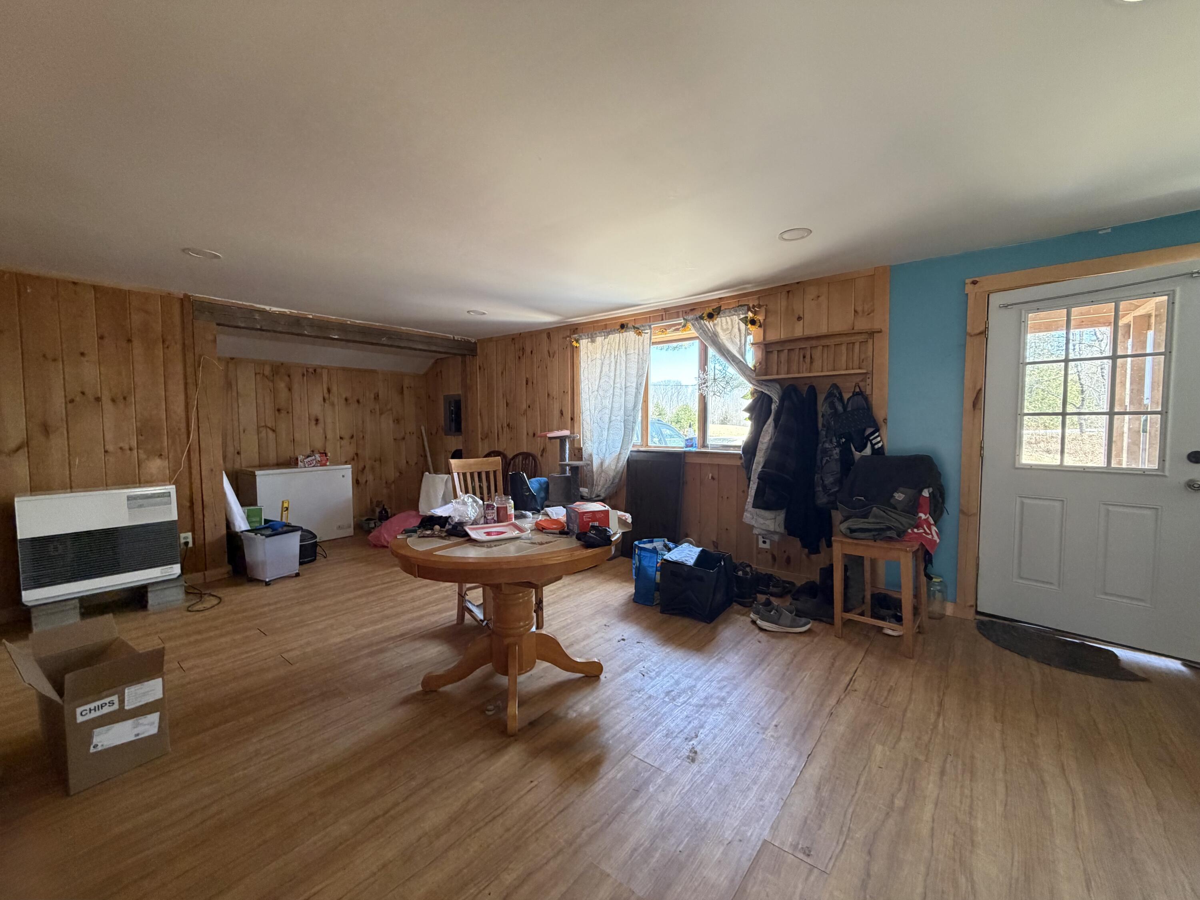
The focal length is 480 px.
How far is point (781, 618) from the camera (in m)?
2.92
